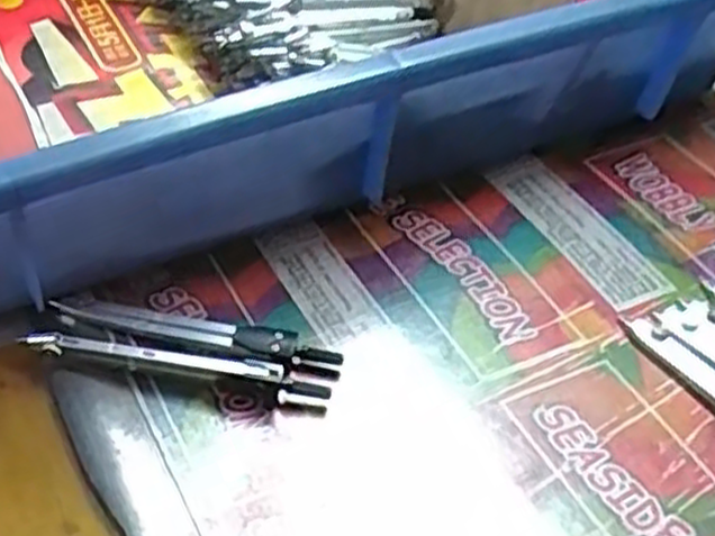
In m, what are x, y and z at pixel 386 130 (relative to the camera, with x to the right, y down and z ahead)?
(0.010, -0.054, 0.366)

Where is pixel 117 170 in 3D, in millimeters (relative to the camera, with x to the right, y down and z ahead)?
(-82, -33, 296)

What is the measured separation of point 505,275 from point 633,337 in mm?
54

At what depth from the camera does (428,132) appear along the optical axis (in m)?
0.383

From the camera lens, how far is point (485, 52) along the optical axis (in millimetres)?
356

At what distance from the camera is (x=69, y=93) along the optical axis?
0.435m

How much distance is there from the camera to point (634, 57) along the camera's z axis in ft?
1.368

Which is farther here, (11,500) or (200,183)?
(200,183)

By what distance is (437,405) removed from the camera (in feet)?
1.086

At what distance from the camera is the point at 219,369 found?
32.0cm

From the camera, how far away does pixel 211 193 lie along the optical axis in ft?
1.112

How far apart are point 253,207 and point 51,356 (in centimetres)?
10.2

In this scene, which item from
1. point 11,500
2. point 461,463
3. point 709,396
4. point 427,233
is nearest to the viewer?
point 11,500

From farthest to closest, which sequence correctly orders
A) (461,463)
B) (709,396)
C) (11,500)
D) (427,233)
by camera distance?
(427,233), (709,396), (461,463), (11,500)

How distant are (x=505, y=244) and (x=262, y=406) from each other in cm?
13.4

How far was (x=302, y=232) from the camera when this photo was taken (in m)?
0.389

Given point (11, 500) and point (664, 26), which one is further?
point (664, 26)

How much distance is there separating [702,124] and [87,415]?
1.072 ft

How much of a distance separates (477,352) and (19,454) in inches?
6.89

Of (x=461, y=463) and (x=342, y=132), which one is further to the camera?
(x=342, y=132)

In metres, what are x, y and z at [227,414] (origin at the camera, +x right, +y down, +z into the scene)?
(-0.048, 0.054, 0.320)

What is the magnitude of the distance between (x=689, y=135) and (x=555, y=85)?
8.8 cm

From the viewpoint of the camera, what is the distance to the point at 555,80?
404 mm
